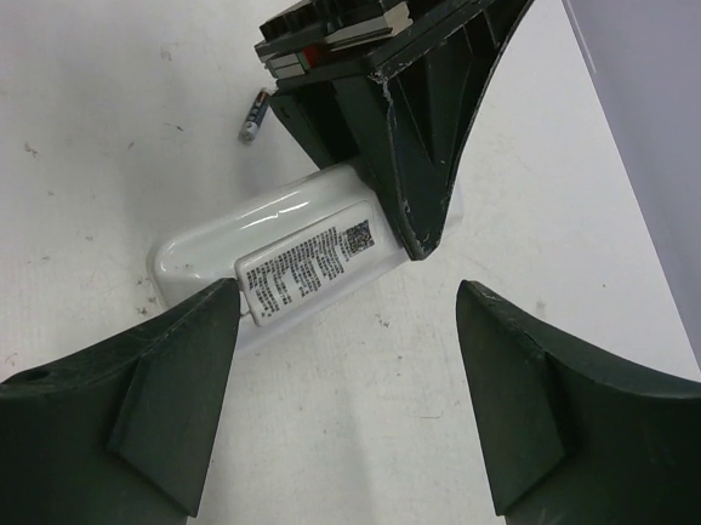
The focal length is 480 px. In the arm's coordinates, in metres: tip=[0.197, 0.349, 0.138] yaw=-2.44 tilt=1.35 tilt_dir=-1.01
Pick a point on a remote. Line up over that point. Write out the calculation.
Remote: at (274, 254)
Going straight down, the gripper lands at: (311, 310)
Error right in the picture ≈ -0.020 m
Error up in the picture ≈ 0.013 m
Picture right, in the arm's axes = (cos(yaw), sin(yaw)) = (cos(-2.44), sin(-2.44)) = (-0.764, -0.645)
Picture up, in the arm's axes = (-sin(yaw), cos(yaw)) = (0.645, -0.764)
Move = error right × picture right + error up × picture up = -0.020 × (-0.764, -0.645) + 0.013 × (0.645, -0.764) = (0.024, 0.003) m
Target = tip + move = (0.197, 0.349) + (0.024, 0.003) = (0.221, 0.352) m
Length of the move = √(0.024² + 0.003²) = 0.024 m
Lined up before moving (within 0.02 m)? 0.024 ≥ 0.02, so no
